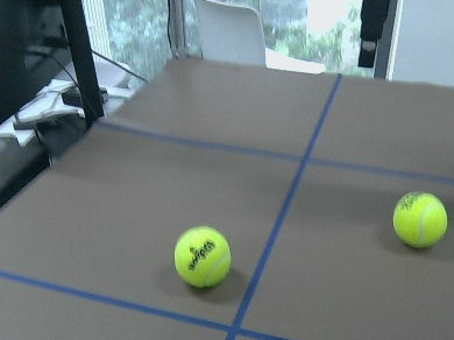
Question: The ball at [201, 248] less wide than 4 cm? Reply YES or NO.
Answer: NO

